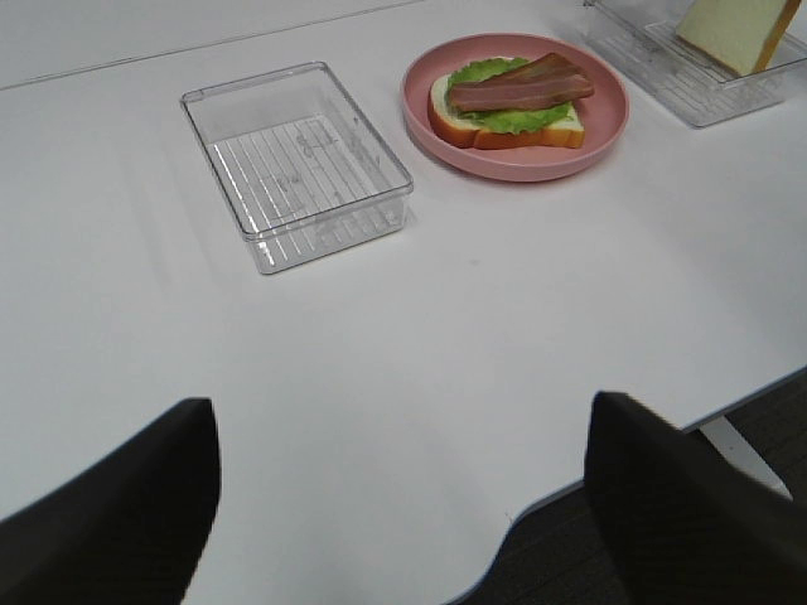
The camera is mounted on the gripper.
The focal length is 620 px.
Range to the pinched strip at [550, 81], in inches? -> 22.5 inches
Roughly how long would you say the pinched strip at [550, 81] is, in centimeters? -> 12.7 centimeters
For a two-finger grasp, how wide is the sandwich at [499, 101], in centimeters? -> 13.6 centimeters
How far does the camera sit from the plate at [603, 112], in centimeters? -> 58.6 centimeters
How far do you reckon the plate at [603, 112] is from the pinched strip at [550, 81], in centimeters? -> 6.1 centimeters
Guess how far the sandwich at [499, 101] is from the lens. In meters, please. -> 0.557 meters
